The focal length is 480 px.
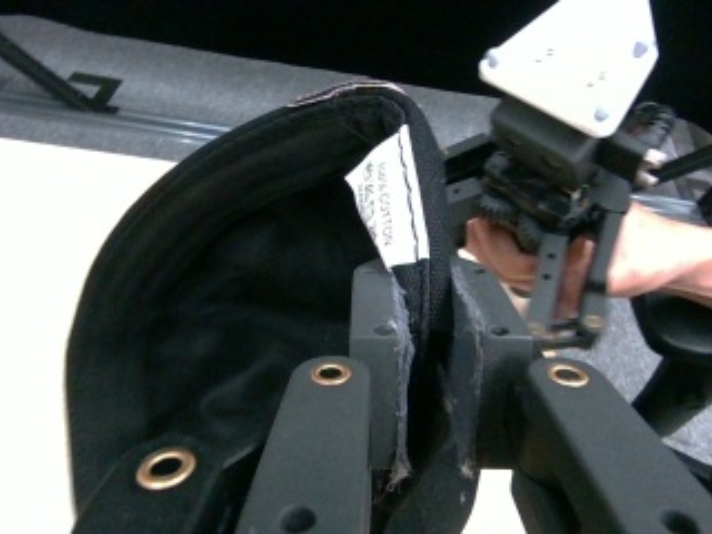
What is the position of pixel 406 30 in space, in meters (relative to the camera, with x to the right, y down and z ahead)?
(0.148, -0.694, 1.399)

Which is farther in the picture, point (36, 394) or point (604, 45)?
point (36, 394)

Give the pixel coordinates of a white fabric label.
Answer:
(397, 201)

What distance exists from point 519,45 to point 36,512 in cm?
30.8

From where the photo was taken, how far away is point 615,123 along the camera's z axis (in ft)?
0.571

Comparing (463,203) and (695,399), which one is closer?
(463,203)

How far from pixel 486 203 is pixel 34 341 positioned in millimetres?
271

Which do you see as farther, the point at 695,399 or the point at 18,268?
the point at 695,399

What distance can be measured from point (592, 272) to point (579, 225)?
30 millimetres

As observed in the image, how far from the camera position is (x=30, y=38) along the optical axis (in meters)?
1.811

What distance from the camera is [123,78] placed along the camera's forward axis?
1737mm

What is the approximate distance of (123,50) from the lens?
1838 mm

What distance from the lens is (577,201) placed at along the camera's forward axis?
0.208m

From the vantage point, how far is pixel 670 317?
0.330 metres

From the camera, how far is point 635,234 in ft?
0.866

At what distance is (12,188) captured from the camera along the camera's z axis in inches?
14.06

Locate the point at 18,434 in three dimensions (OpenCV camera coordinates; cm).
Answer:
(-17.9, 8.9, 26.1)

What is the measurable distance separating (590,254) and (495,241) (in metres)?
0.057
